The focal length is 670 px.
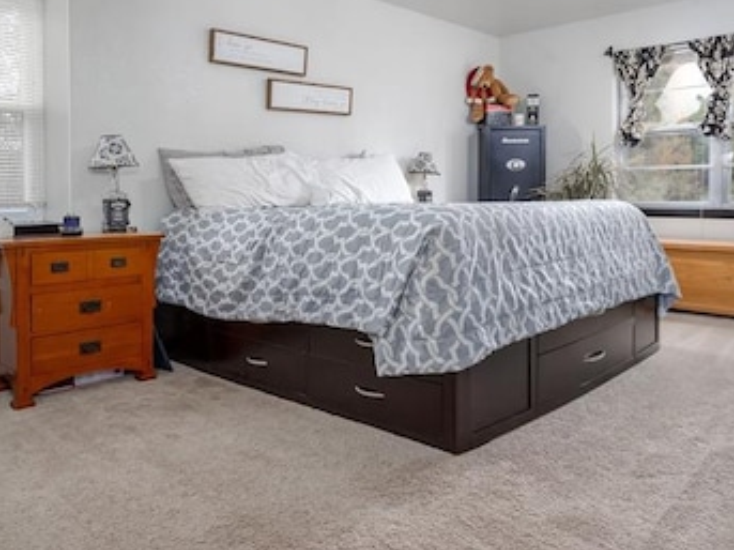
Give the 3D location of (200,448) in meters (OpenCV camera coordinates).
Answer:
(-0.61, 0.63, 2.39)

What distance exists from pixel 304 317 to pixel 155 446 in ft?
2.48

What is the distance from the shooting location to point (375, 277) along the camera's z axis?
8.04 feet

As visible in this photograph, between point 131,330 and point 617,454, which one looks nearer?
point 617,454

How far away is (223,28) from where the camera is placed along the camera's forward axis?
4198mm

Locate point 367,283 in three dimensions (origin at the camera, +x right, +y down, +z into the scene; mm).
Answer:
(-1, 33, 2473)

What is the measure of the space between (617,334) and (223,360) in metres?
1.99

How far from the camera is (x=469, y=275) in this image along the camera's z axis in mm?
2344

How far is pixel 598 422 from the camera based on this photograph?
2679 millimetres

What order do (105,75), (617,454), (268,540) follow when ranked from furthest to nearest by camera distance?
1. (105,75)
2. (617,454)
3. (268,540)

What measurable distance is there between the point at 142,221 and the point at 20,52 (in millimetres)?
1070

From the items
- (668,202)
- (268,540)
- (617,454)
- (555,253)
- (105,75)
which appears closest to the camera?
(268,540)

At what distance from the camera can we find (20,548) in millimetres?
1688

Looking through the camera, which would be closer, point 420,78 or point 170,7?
point 170,7

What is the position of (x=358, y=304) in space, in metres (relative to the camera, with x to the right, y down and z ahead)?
(-0.03, 0.11, 2.49)

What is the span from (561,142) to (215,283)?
4147mm

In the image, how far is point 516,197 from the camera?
19.6ft

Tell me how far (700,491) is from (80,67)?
3.43 metres

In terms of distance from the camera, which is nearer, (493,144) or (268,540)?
(268,540)

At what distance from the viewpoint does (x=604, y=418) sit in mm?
2729

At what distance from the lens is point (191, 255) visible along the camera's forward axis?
336 cm

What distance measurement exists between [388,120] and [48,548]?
430cm

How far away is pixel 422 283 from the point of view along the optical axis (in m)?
2.32
